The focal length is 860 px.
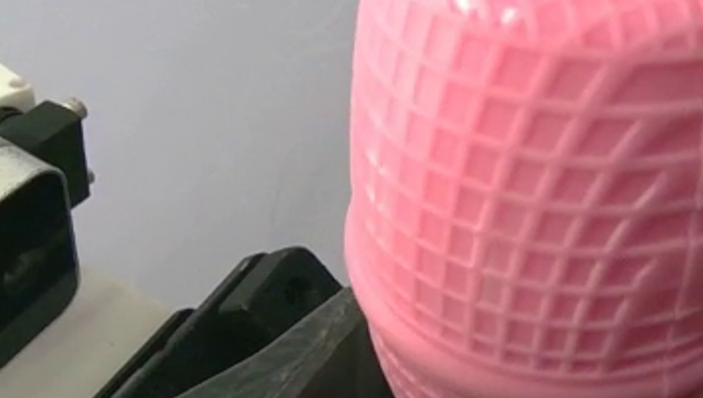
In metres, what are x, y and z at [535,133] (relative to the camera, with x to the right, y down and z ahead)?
(0.015, -0.005, 0.068)

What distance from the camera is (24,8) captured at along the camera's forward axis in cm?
64.2

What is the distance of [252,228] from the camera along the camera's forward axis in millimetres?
723

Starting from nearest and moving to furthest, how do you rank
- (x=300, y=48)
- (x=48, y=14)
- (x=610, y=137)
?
(x=610, y=137) < (x=48, y=14) < (x=300, y=48)

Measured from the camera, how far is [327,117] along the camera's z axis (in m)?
0.725

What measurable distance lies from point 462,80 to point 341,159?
667mm

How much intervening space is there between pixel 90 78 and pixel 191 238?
140mm

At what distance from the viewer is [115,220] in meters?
0.688

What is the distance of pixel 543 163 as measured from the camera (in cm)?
7.0

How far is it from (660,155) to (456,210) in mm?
19

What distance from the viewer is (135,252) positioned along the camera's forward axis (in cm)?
69.5

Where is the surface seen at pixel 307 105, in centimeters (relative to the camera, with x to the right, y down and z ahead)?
(-3.2, -7.5, 71.9)

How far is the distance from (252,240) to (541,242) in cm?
65.8

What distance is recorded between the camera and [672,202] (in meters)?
0.070

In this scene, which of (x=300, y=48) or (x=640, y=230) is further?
(x=300, y=48)

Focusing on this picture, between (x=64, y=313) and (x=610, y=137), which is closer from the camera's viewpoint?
(x=610, y=137)

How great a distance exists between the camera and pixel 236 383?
10.6 centimetres

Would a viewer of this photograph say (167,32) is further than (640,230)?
Yes

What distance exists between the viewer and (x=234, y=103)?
0.699m

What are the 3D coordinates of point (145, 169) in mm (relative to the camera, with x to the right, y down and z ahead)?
(-149, -22, 687)

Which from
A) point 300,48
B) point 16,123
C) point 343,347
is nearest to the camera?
point 343,347

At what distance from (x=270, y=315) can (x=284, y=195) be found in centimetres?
54.9

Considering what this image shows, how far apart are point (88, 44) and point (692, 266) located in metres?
0.632
